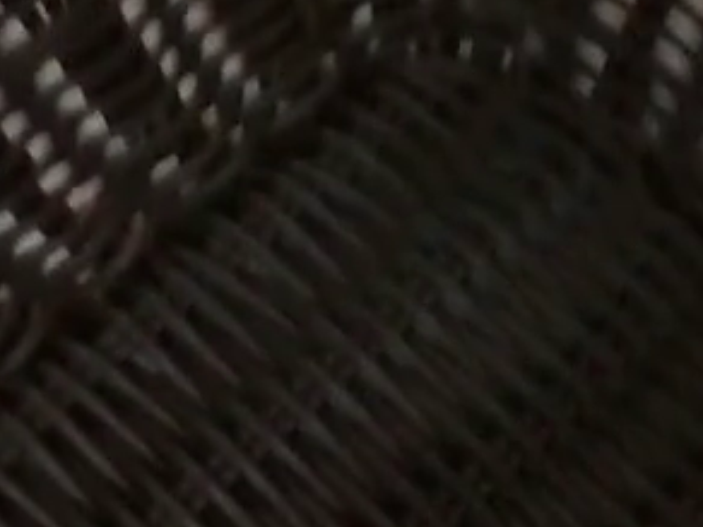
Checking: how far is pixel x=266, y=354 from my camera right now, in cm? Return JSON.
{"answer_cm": 21.2}
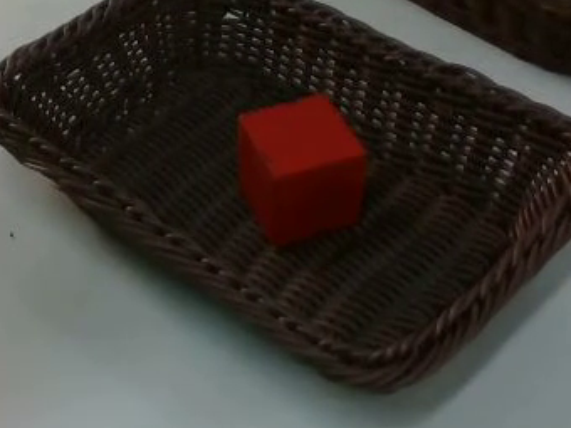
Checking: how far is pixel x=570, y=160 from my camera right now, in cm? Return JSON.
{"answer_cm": 50.5}
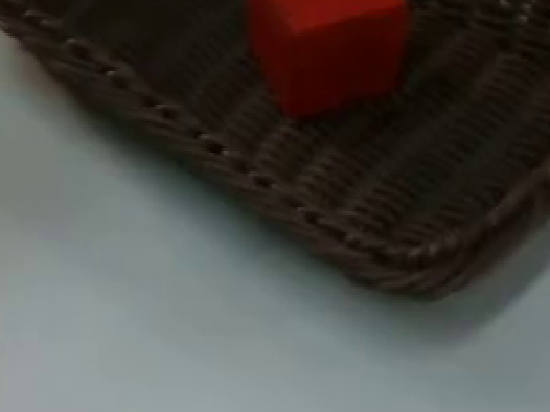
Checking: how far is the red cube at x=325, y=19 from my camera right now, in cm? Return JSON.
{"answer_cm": 49.0}
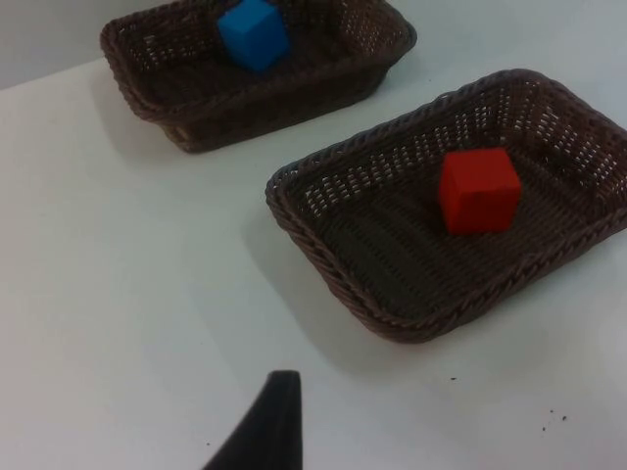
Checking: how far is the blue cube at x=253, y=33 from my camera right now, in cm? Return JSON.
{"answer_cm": 62.7}
